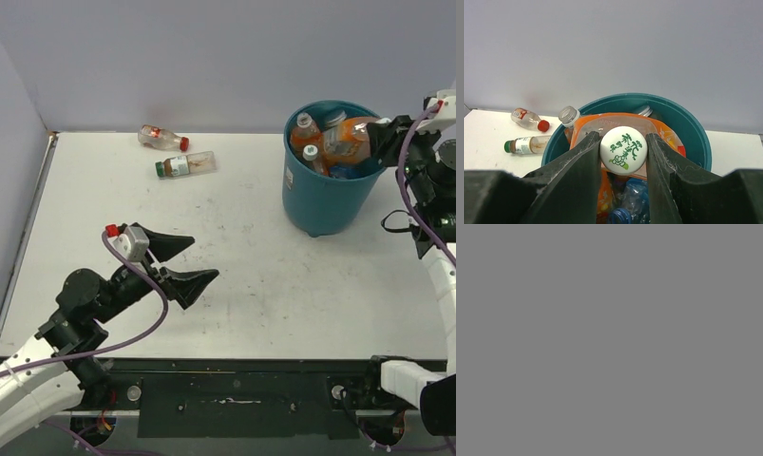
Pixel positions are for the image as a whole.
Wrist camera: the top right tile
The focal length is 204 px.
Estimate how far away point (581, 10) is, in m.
0.472
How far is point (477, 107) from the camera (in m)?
0.864
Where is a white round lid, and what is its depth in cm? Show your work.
Location: (623, 148)
Edge pixels: (623, 126), (623, 175)
Size in the image = 175 − 126 = 49 px
Physical size ≈ 2.8 cm
Depth = focal length × physical size / size in the image = 204 × 2.8 / 49 = 11.7 cm
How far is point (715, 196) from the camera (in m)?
0.040
